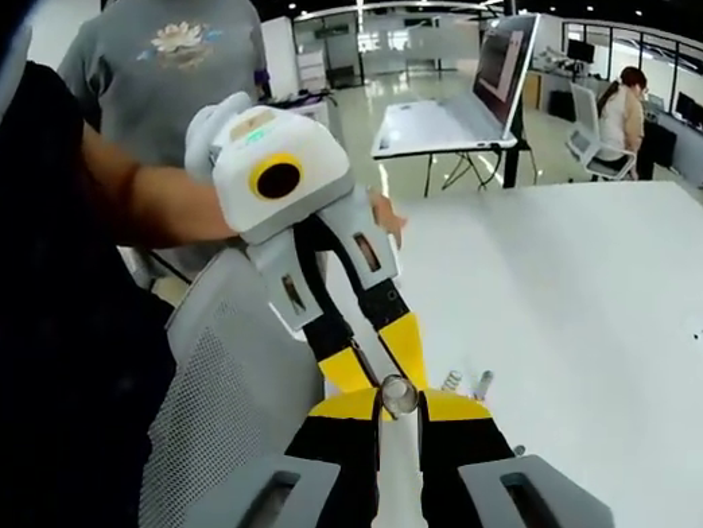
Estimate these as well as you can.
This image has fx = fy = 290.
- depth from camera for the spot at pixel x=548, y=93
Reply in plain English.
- That's 322.0 cm.
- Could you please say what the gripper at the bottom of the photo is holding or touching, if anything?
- A small, shiny, round-ended object.
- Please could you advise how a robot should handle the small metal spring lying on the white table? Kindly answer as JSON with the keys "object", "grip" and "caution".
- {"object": "small metal spring", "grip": "pinch it gently across its sides with the fingertips", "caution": "avoid squeezing hard, as it could bend or spring away"}
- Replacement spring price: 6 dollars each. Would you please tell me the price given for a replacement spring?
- The replacement spring costs 6 dollars each.
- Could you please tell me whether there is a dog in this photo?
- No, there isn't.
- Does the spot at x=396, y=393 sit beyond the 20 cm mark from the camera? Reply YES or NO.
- NO
